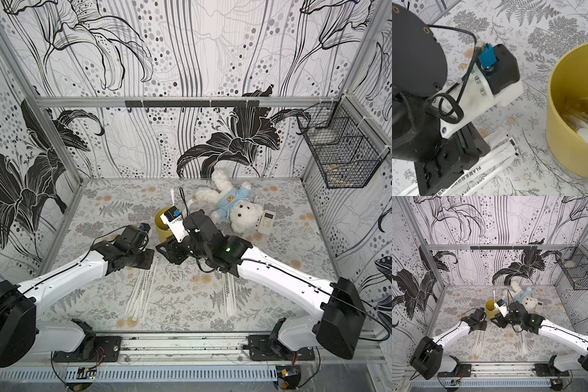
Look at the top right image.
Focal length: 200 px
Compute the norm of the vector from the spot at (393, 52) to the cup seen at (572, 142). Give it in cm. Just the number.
17.8

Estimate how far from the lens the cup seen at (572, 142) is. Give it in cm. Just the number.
20.3

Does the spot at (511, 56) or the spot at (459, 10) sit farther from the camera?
spot at (459, 10)

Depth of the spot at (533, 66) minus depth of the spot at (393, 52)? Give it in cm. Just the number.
33.0

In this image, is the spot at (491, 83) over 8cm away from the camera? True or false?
true

